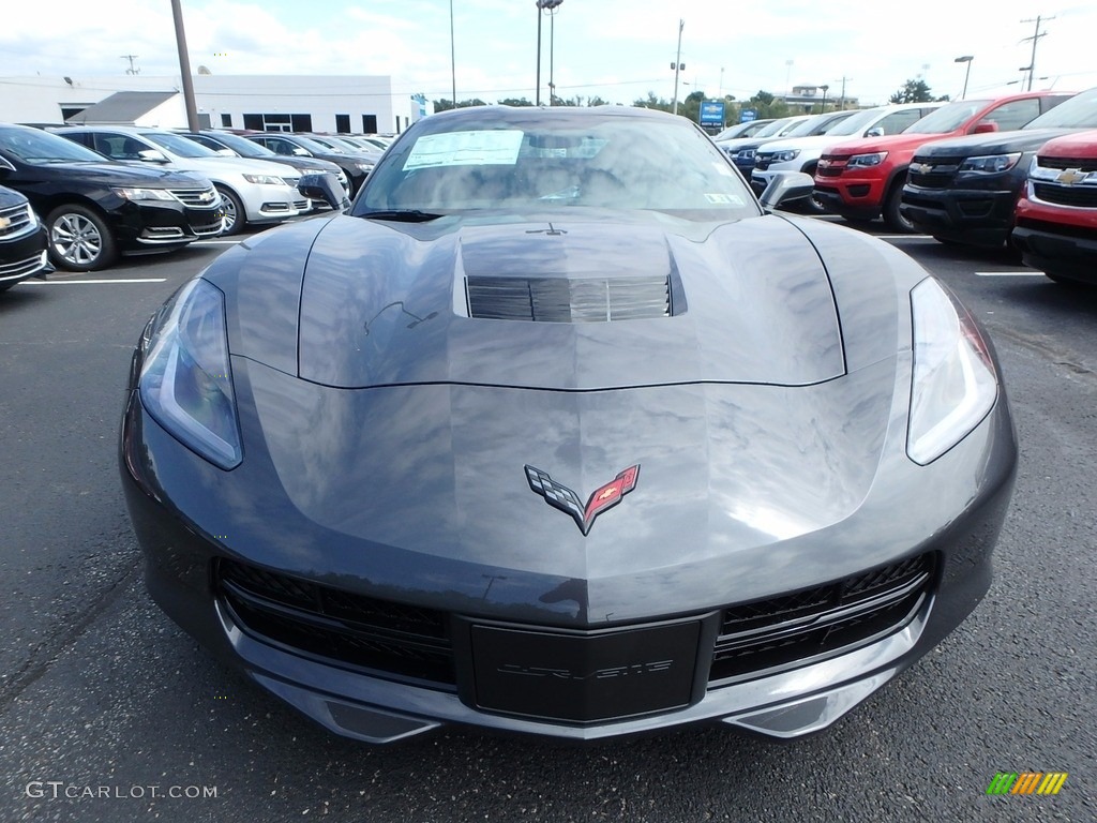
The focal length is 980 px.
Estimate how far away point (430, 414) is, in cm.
214.6
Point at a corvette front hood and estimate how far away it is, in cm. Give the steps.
Position in the image: (444, 333)
Edge pixels: (303, 303), (833, 308)
Size in the image = sqrt((833 - 303)**2 + (308 - 303)**2) = 530 px
Actual size ~ 135.0 cm
Depth = focal length * actual size / size in the image = 980 * 135.0 / 530 = 249.6 cm
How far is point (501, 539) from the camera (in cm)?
192.8
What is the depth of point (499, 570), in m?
1.904
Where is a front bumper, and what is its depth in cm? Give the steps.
Position in the image: (456, 696)
Edge pixels: (153, 597), (957, 624)
Size in the image = sqrt((957 - 153)**2 + (624 - 597)**2) = 804 px
Actual size ~ 168.2 cm
Depth = focal length * actual size / size in the image = 980 * 168.2 / 804 = 205.0 cm
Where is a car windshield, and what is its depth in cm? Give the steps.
Position in the image: (555, 165)
Edge pixels: (377, 165), (739, 178)
Size in the image = sqrt((739 - 377)**2 + (178 - 165)**2) = 362 px
Actual size ~ 129.5 cm
Depth = focal length * actual size / size in the image = 980 * 129.5 / 362 = 350.6 cm
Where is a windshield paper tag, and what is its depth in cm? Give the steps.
Position in the image: (465, 149)
Edge pixels: (408, 154), (521, 144)
Size in the image = sqrt((521 - 408)**2 + (154 - 144)**2) = 113 px
Actual size ~ 41.4 cm
Depth = focal length * actual size / size in the image = 980 * 41.4 / 113 = 359.0 cm
